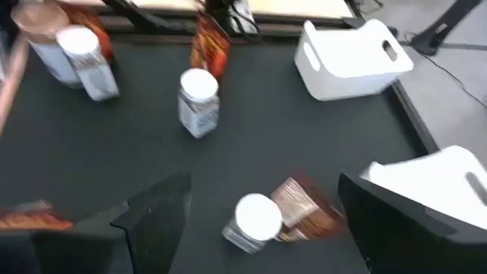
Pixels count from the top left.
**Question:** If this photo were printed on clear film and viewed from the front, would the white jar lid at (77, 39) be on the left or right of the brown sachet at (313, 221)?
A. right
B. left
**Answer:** B.

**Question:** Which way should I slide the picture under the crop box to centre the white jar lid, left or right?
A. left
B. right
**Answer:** B.

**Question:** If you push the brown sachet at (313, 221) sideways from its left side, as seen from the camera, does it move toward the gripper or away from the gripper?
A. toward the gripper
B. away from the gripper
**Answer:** B.

